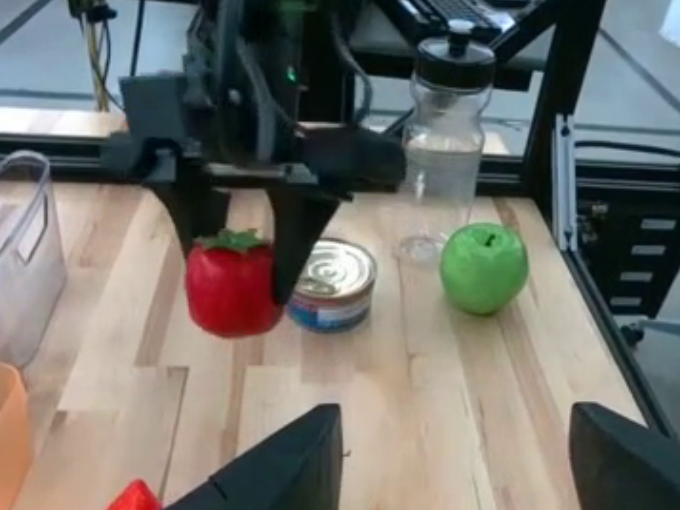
Prompt: how far is the tomato located at (229,280) in front of gripper along the direction its pointing
(Unit: mm)
Response: 246 mm

Prompt: The tomato located at (229,280), left or right of the fingertips, and how much (mm)?
Response: left: 113 mm

Prompt: Say whether the arm needs to shift left or right to align with the can located at (334,290).
Response: left

Prompt: How far must I push the gripper forward so the fingertips line up with the can located at (334,290) (mm)?
Response: 396 mm

